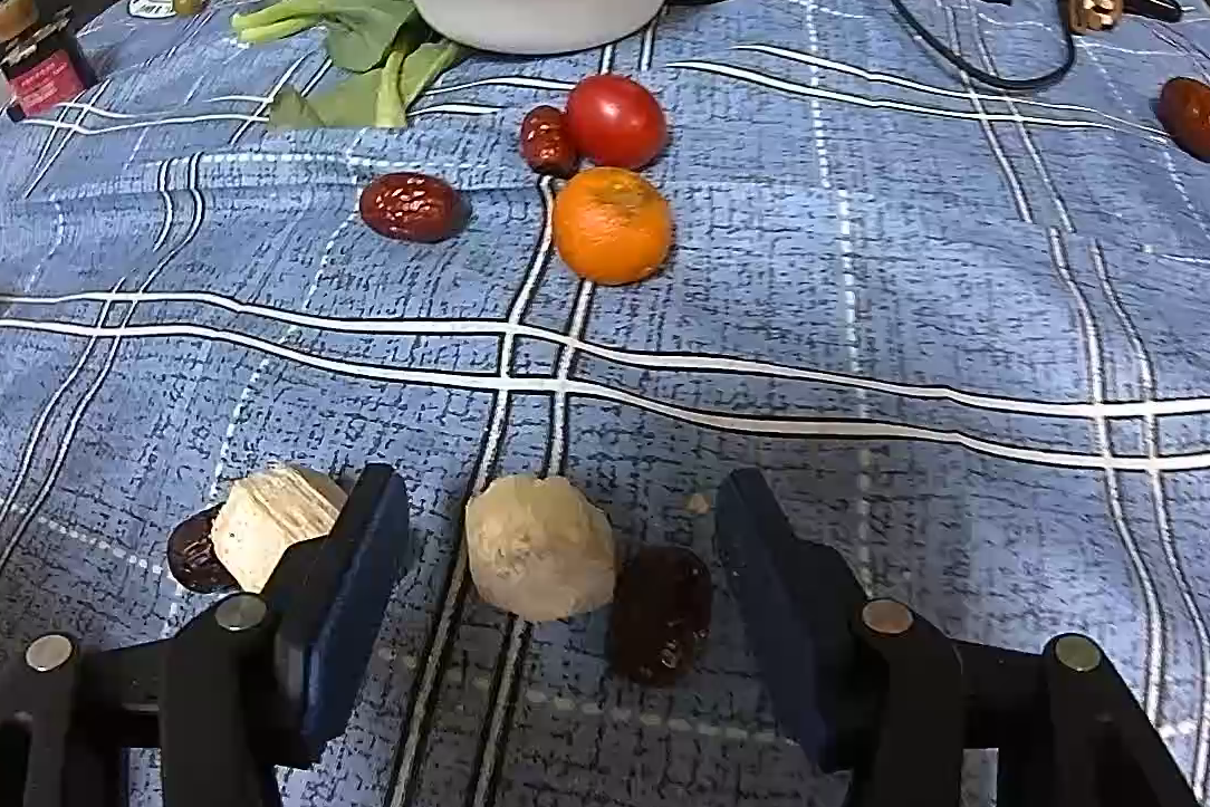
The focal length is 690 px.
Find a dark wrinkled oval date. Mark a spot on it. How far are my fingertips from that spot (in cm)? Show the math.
Where the fingertips would meet: pixel (563, 490), depth ≈ 12.9 cm
Dark wrinkled oval date: pixel (403, 203), depth ≈ 20.0 cm
Ahead = object depth − fingertip depth = 20.0 − 12.9 = 7.1 cm
Right of the fingertips ≈ -4.7 cm
Down from the fingertips ≈ -6.6 cm
Total distance = √(ahead² + right² + down²) = √(7.1² + (-4.7)² + (-6.6)²) = 10.8 cm
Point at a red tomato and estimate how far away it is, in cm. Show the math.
Position in the image: (614, 117)
Edges: (577, 84), (653, 160)
Apparent size = √((653 − 577)² + (160 − 84)²) = 107 px
Actual size ≈ 3.4 cm
Depth = focal length × actual size ÷ apparent size = 690 × 3.4 ÷ 107 = 21.9 cm
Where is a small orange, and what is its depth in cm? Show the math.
Position in the image: (614, 223)
Edges: (553, 225), (672, 225)
Apparent size = 672 − 553 = 119 px
Actual size ≈ 3.1 cm
Depth = focal length × actual size ÷ apparent size = 690 × 3.1 ÷ 119 = 18.0 cm
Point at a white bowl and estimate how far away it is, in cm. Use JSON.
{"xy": [515, 7], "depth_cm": 24.0}
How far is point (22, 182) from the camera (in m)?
0.287
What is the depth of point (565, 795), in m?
0.103
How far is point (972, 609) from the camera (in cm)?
11.1
